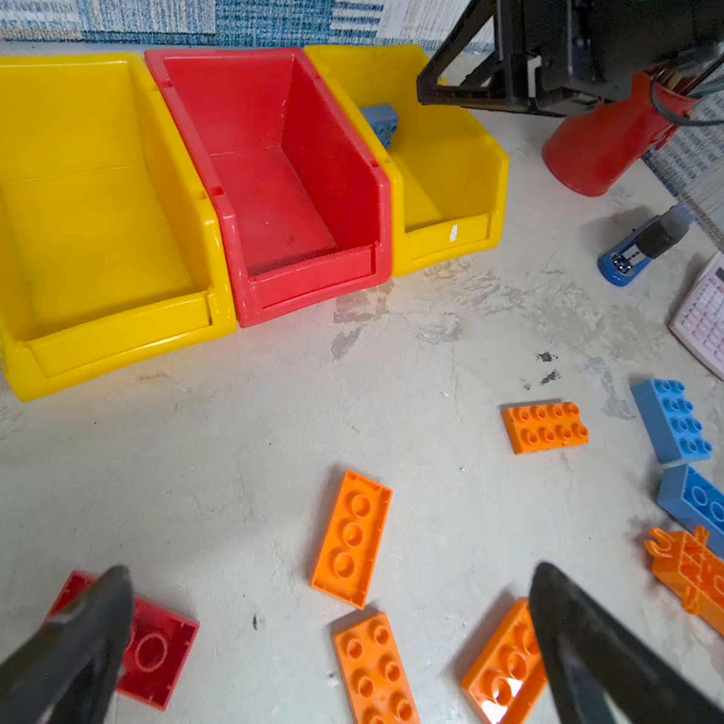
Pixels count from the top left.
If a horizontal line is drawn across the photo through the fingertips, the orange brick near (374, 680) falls below it.
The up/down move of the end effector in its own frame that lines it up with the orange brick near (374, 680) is 6.0 inches down.
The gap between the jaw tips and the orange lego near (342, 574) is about 6.0 inches.
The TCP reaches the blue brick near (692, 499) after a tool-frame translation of 10.7 inches to the right, 5.5 inches down and 6.2 inches forward.
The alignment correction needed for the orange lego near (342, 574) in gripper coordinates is 0.3 inches to the right and 4.8 inches down.
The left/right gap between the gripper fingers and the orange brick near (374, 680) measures 1.0 inches to the right.
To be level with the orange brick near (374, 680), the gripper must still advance 2.2 inches.
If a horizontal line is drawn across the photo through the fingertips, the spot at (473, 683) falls below it.
